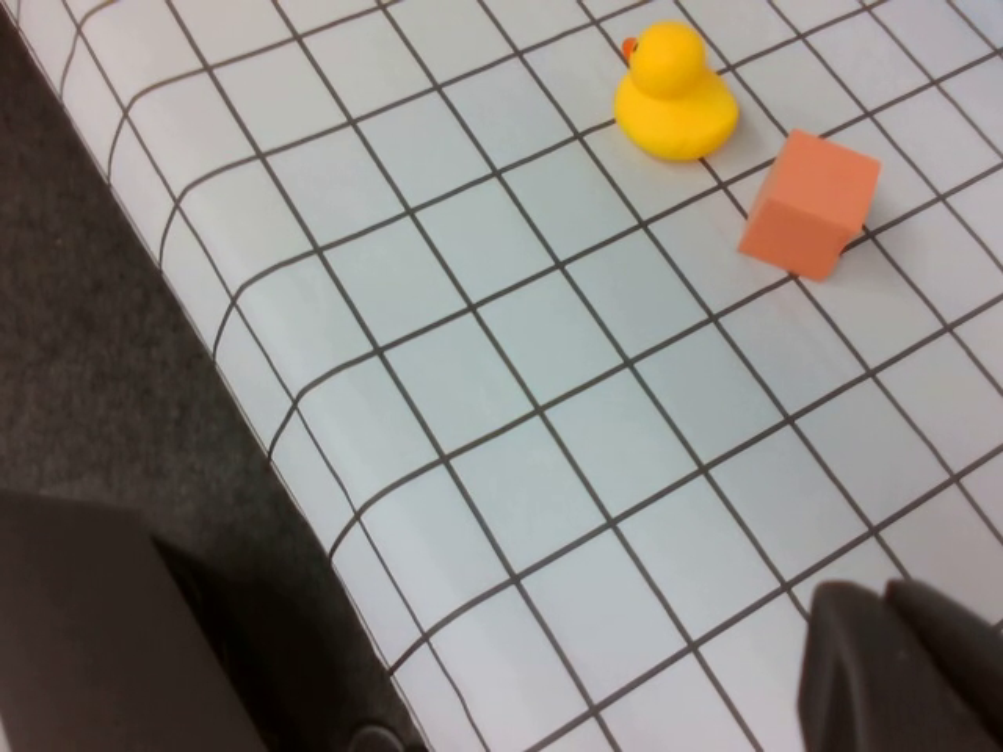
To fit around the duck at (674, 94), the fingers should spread 4.2 centimetres.
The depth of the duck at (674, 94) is 37.8 centimetres.
